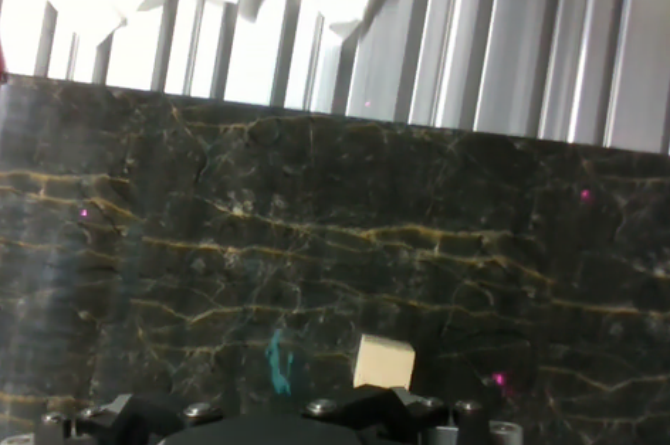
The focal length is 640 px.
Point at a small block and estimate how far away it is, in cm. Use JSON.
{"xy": [386, 356], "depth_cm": 37.1}
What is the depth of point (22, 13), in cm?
41.6
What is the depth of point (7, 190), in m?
0.418
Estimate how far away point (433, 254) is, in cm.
39.5
